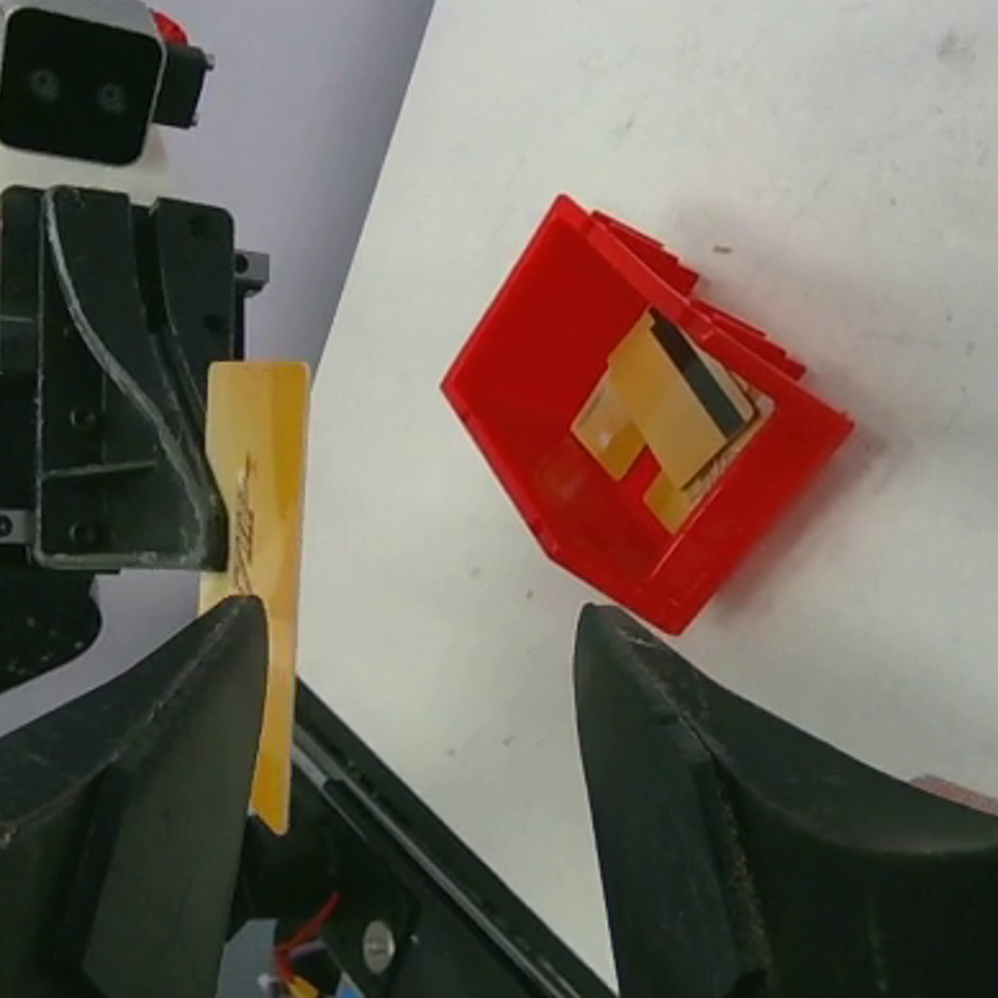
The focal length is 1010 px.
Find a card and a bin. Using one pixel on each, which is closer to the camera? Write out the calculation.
Card: pixel (255, 568), depth ~ 19.5 cm
Bin: pixel (578, 496), depth ~ 49.7 cm
Compare the depths: 19.5 < 49.7
Closer to the camera: card
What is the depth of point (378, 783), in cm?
64.4
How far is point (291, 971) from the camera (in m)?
0.636
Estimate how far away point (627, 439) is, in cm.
51.9
